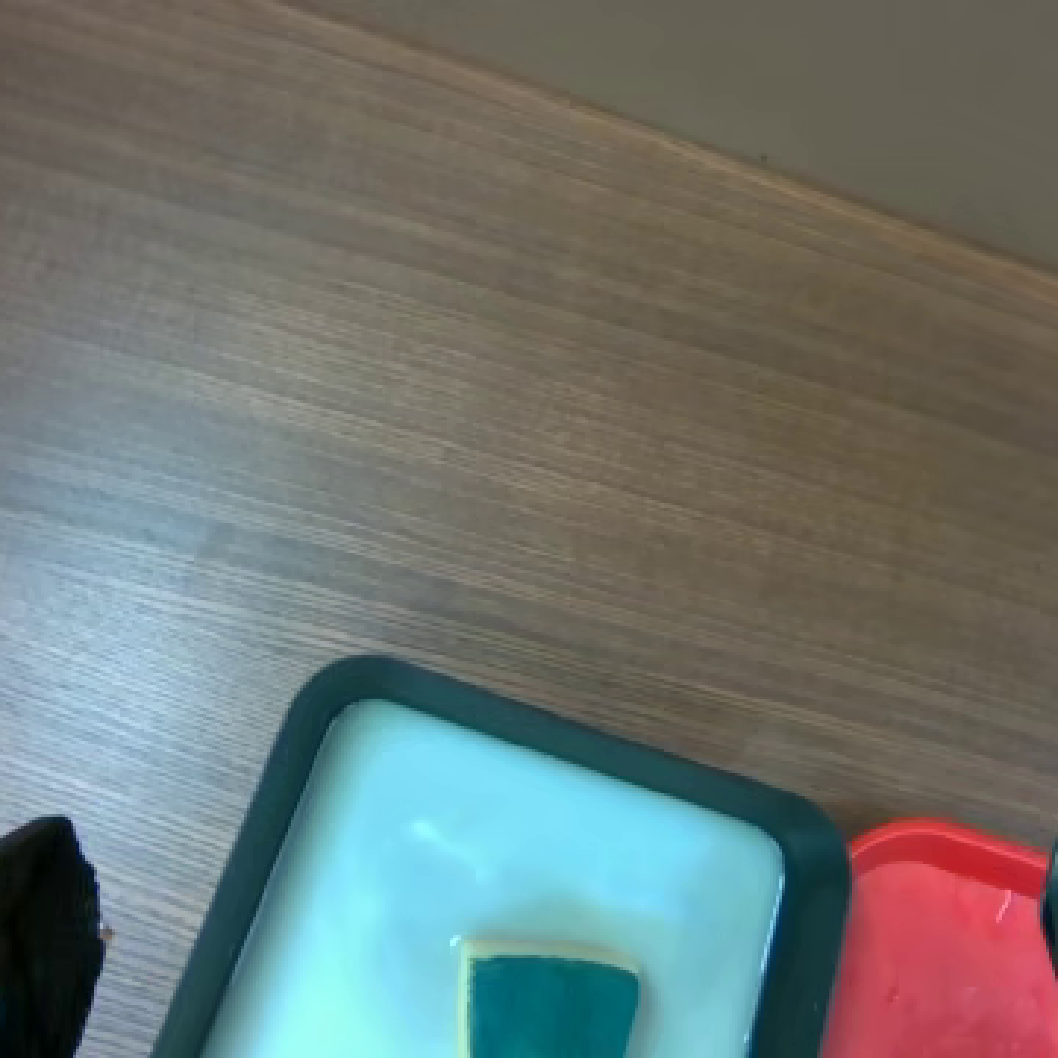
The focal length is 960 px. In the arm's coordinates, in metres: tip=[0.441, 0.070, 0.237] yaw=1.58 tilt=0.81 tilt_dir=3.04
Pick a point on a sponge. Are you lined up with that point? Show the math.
Sponge: at (548, 997)
Spot straight below the gripper: (478, 876)
Gap right in the image ≈ 0.022 m
Gap up in the image ≈ -0.034 m
Image right, in the arm's axes = (cos(yaw), sin(yaw)) = (cos(1.58), sin(1.58)) = (-0.009, 1.000)
Image up, in the arm's axes = (-sin(yaw), cos(yaw)) = (-1.000, -0.009)
Move = gap right × image right + gap up × image up = 0.022 × (-0.009, 1.000) + (-0.034) × (-1.000, -0.009) = (0.034, 0.022) m
Goal = tip + move = (0.441, 0.070) + (0.034, 0.022) = (0.475, 0.092) m
Distance to move = √(0.034² + 0.022²) = 0.040 m
Lined up (within 0.02 m)? 0.040 ≥ 0.02, so no
